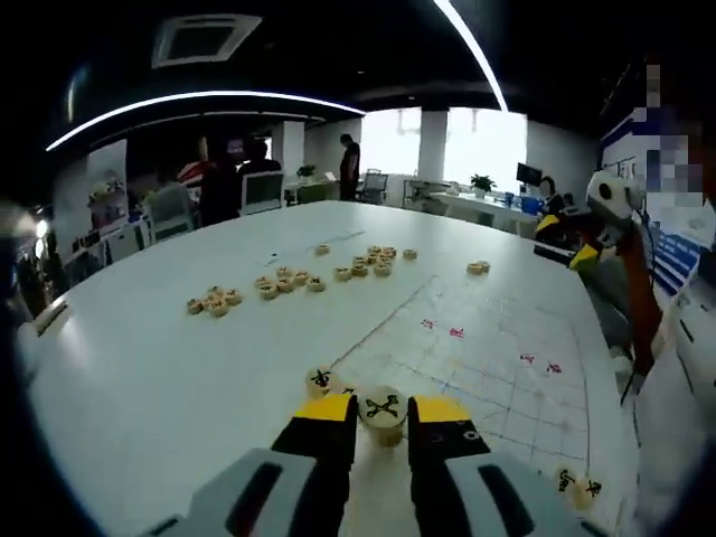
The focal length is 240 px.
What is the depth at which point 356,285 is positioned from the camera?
34.3 centimetres

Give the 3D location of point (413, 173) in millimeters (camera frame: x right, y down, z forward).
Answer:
(854, -2524, 4692)

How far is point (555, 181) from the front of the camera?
3.09 metres

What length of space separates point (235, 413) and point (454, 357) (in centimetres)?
20.4

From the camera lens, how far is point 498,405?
161mm

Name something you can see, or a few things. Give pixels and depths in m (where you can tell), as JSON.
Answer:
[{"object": "white table", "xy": [157, 369]}, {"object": "chessboard sheet", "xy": [492, 369], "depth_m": 0.199}]

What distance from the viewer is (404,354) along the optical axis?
0.723 feet

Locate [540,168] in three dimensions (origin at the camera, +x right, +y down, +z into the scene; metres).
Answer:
(3.129, -2.274, 3.187)

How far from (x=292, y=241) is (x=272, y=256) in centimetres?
10.8

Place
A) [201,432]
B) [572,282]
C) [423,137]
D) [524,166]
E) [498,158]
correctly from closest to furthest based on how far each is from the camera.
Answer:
[201,432] < [572,282] < [524,166] < [498,158] < [423,137]

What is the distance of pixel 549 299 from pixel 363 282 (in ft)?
1.06

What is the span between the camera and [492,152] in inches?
143.25

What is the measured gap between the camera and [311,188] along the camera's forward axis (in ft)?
12.94

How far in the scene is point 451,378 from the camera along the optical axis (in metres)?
0.19

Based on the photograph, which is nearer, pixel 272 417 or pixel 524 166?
pixel 272 417

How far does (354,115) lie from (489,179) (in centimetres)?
415.3

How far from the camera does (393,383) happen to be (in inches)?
7.40

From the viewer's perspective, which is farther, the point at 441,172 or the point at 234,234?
the point at 441,172
